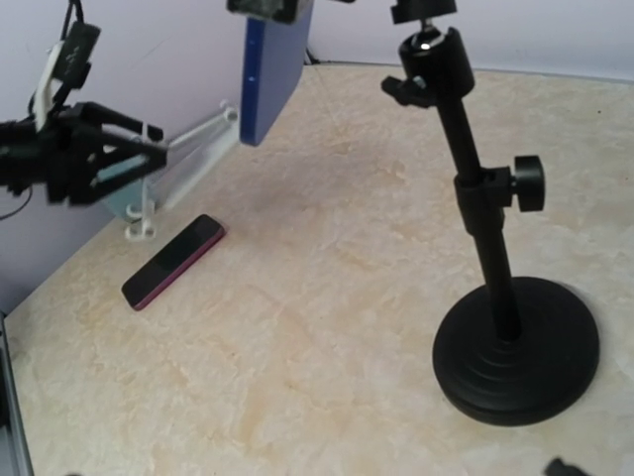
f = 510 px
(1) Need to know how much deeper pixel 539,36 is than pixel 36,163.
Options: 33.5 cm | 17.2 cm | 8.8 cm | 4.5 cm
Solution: 17.2 cm
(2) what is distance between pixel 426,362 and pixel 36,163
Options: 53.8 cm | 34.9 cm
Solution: 34.9 cm
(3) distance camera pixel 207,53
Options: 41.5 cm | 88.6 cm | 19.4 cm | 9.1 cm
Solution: 88.6 cm
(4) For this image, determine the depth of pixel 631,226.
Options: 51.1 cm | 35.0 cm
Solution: 35.0 cm
